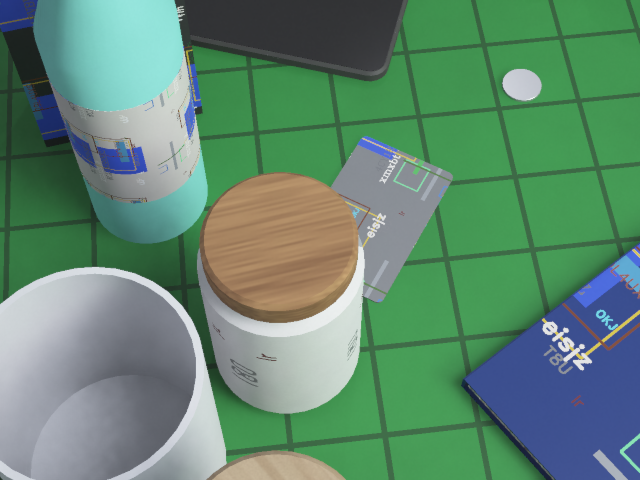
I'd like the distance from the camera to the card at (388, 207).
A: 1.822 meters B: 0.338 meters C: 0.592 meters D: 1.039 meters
C
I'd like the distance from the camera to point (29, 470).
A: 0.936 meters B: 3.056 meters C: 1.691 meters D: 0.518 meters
D
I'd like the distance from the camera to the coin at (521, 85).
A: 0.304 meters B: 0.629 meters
B
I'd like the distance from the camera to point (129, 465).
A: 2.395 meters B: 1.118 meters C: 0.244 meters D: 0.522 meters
D
